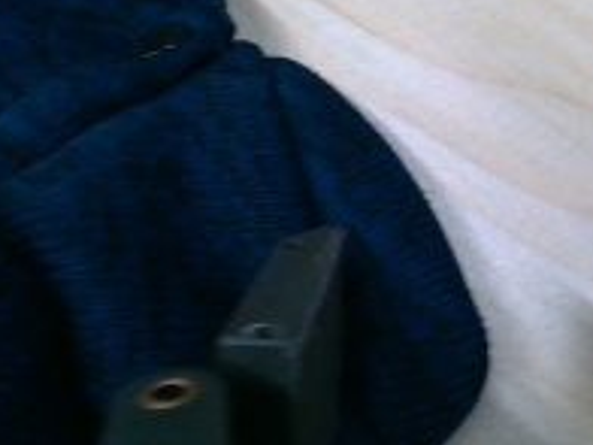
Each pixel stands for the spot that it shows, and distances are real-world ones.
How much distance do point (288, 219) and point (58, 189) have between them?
33 millimetres

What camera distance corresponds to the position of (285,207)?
0.102 metres

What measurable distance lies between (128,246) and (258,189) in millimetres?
20

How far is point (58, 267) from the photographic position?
0.098m

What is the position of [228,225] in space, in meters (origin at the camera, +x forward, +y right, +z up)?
(0.102, -0.010, -0.001)

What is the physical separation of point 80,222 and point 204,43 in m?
0.049

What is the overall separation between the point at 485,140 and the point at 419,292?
0.157 feet

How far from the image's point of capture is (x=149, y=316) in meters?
0.097

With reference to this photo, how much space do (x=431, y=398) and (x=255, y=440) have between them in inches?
1.23

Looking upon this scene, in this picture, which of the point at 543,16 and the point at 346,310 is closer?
the point at 346,310

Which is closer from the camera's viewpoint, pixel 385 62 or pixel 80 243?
pixel 80 243

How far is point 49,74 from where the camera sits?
0.122m

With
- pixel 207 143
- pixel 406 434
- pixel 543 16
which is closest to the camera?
pixel 406 434

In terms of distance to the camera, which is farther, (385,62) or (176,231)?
(385,62)

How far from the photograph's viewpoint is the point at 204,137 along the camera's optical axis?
111 millimetres

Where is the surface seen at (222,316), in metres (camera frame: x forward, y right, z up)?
(0.098, -0.010, -0.014)

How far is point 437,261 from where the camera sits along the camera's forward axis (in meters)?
0.095

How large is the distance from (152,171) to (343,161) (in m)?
0.029

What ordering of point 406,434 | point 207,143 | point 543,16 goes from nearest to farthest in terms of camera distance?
point 406,434 < point 207,143 < point 543,16

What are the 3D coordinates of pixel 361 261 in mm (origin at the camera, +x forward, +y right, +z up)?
(97, 10, -6)

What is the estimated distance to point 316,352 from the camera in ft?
0.242

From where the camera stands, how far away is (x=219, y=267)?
10.1 centimetres

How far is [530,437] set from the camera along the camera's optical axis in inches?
4.09
